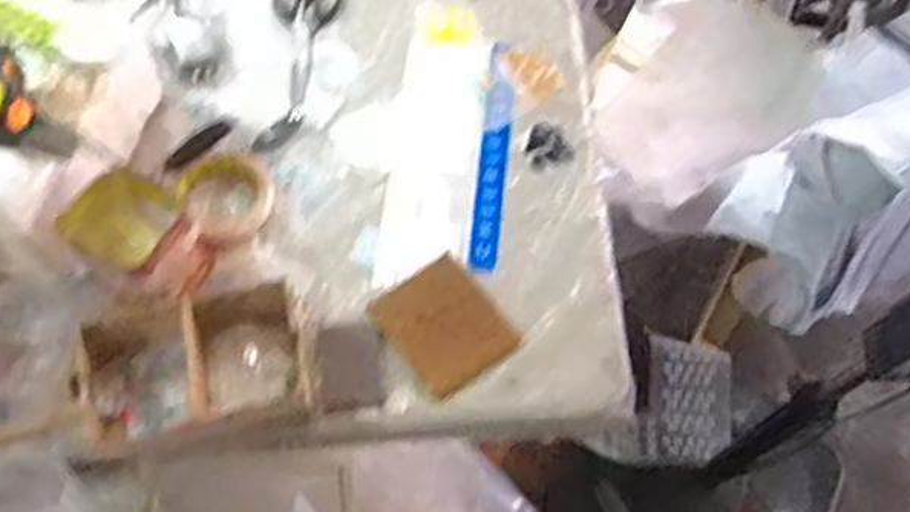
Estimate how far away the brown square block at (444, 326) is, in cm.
78.3
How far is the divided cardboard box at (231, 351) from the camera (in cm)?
72.5
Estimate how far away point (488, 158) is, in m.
0.86
